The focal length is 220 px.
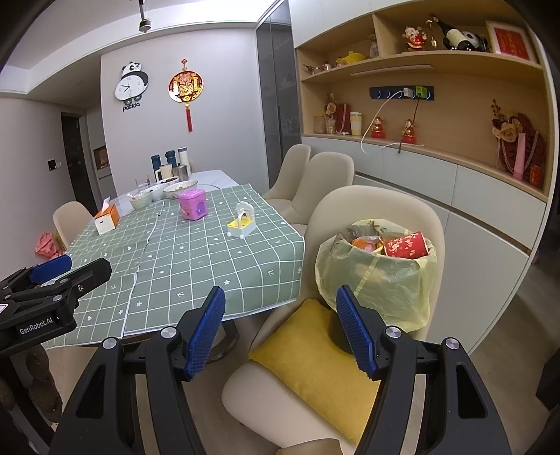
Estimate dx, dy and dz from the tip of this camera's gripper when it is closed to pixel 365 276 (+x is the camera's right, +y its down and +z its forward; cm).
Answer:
(14.5, 3.4, 22.0)

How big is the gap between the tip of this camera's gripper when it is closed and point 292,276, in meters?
0.386

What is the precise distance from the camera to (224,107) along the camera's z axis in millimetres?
1999

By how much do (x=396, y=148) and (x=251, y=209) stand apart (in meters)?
0.760

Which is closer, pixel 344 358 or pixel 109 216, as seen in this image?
pixel 344 358

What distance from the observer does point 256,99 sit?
208.8 cm

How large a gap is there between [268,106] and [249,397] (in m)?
2.351

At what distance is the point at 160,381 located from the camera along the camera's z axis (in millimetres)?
52

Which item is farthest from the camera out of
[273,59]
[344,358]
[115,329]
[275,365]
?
[273,59]

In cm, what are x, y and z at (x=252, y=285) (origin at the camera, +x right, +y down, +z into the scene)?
(-5.8, 9.9, 42.4)

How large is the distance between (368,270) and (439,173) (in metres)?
0.685

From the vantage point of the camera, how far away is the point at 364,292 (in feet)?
1.163

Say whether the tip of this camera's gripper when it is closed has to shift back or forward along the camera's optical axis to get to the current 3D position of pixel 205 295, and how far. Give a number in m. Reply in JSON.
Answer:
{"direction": "forward", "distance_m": 0.259}

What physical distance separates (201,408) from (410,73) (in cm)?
208.5

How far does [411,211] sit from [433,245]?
0.104 meters

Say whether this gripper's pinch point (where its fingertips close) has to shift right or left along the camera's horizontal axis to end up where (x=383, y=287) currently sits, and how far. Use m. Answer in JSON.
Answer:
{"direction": "right", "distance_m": 0.173}

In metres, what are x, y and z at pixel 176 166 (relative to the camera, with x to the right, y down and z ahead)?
(-0.724, -0.482, 1.328)

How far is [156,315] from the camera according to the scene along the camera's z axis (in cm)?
34.0

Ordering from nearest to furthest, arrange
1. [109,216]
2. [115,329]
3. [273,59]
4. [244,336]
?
[115,329], [109,216], [244,336], [273,59]

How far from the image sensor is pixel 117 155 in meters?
1.706

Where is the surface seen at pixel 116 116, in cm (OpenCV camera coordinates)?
(-171.8, -124.5, 151.0)

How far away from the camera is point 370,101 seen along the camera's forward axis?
1.172m

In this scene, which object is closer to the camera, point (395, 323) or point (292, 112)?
point (395, 323)

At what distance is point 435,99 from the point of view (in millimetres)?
752

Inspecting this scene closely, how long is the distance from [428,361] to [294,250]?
0.453 m

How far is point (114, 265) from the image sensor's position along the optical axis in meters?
0.485
